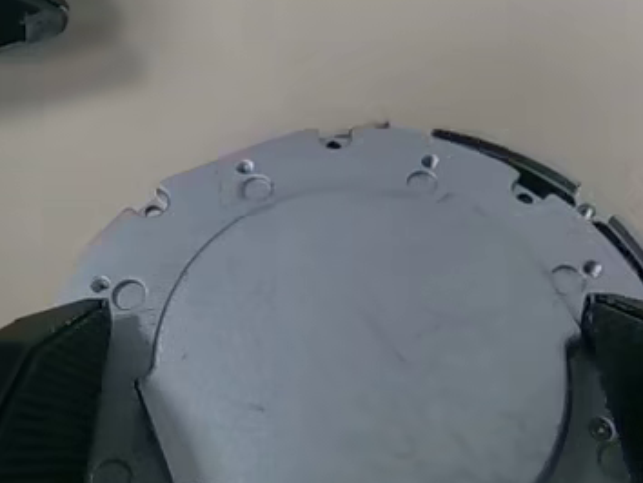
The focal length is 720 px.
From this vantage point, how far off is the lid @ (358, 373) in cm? approx. 9.2 cm
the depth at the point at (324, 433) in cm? approx. 8.7 cm
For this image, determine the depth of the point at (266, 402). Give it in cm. approx. 8.9 cm
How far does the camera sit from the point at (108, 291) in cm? approx. 10.0 cm
